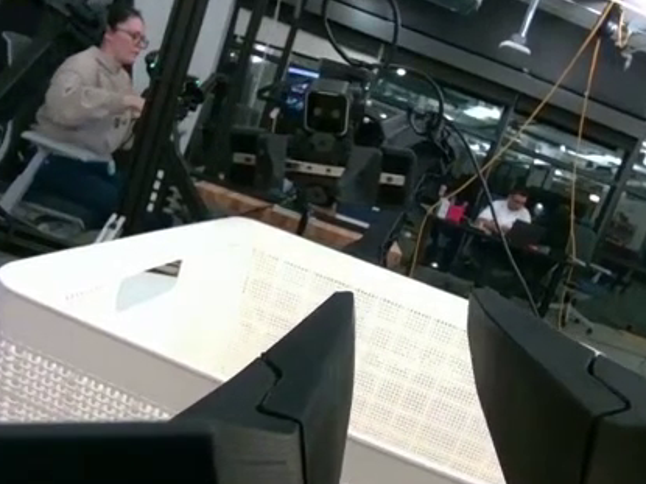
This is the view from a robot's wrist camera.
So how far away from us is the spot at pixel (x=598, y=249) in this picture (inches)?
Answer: 159.8 in
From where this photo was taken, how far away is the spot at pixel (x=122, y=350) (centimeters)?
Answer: 22.2 cm
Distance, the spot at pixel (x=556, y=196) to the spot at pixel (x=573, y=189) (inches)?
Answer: 6.1 in
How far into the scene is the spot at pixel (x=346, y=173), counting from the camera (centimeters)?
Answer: 46.9 cm
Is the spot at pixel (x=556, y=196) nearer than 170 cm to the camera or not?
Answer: no
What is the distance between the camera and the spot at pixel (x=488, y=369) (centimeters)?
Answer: 9.3 cm
